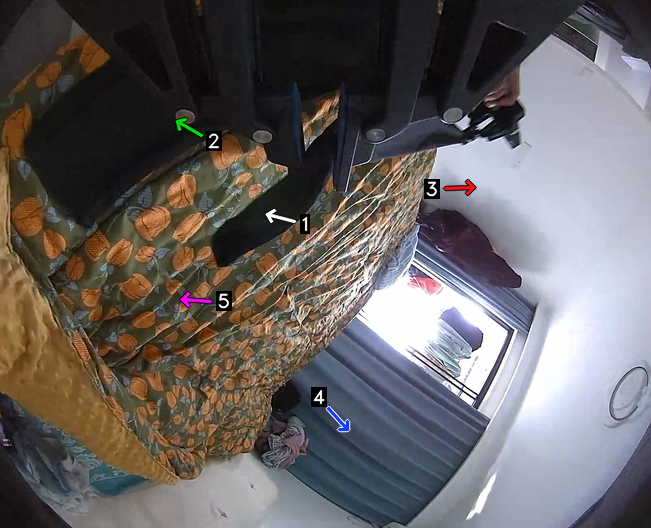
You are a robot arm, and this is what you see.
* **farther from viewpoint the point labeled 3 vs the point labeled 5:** The point labeled 3.
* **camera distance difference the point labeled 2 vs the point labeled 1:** 8.8 centimeters.
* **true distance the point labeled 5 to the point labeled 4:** 224.8 centimeters.
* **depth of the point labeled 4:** 188.1 centimeters.
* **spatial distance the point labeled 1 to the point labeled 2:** 19.5 centimeters.
